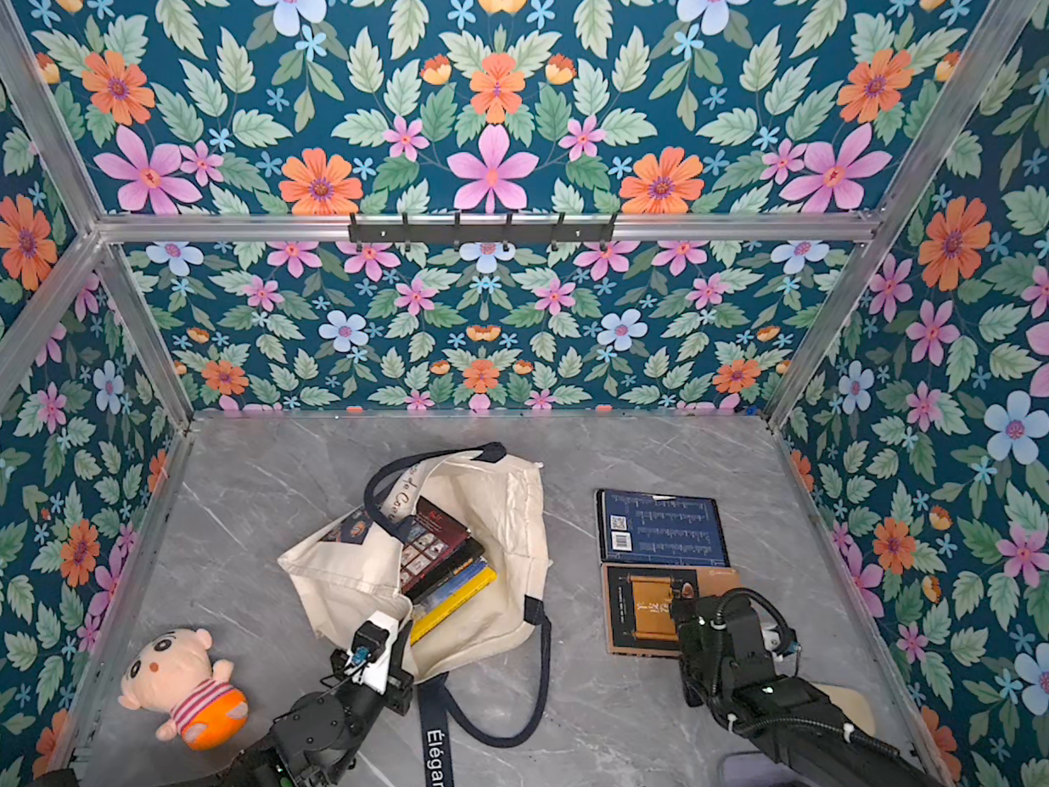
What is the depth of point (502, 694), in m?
0.885
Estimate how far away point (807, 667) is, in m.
0.907
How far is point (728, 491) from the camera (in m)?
1.115
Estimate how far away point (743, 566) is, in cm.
101.3
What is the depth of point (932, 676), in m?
0.891
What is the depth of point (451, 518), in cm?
95.8
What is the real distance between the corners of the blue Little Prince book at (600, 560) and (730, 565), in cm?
20.6
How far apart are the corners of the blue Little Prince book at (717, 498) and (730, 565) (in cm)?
12.5
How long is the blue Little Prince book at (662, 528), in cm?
20.6
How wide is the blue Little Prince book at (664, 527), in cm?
12.7
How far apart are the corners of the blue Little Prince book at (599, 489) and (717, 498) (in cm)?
20.4
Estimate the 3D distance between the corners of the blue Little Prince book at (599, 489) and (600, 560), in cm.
12.7
